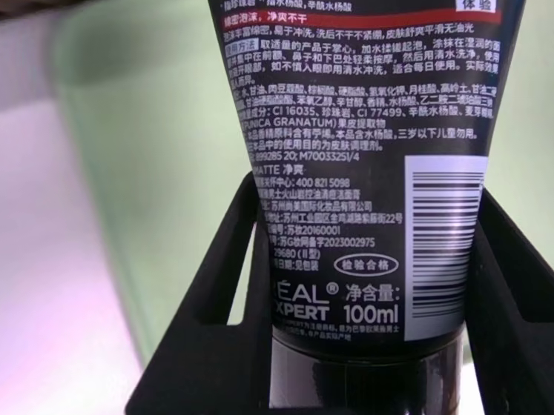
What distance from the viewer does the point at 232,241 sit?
4.32 inches

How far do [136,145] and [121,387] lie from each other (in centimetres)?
13.7

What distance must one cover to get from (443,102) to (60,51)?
246 millimetres

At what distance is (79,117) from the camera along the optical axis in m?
0.28

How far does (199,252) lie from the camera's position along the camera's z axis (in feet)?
0.93

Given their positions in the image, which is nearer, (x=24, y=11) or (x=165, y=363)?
(x=165, y=363)

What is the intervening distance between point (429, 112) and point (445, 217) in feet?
0.07

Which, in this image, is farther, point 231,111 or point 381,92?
point 231,111

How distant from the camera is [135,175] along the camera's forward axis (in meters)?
0.28

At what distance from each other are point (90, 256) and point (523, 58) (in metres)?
0.30

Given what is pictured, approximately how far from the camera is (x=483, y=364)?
0.324 ft

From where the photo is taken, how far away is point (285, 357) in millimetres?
112

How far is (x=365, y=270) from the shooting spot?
0.10 meters

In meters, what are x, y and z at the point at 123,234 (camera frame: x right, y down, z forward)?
(-0.086, 0.015, 0.280)

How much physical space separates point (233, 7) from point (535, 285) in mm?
86

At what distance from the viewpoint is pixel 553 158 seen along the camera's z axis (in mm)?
307

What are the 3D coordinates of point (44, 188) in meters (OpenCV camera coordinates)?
(-0.130, -0.011, 0.279)

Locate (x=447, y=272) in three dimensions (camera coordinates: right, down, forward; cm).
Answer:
(3.7, 1.4, 10.2)

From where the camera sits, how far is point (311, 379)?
4.31 inches

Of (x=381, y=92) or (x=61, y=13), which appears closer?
(x=381, y=92)

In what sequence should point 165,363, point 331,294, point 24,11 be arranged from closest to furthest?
point 165,363 < point 331,294 < point 24,11

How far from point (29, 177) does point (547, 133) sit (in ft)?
1.06

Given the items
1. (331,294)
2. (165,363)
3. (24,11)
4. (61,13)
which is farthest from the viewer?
(61,13)
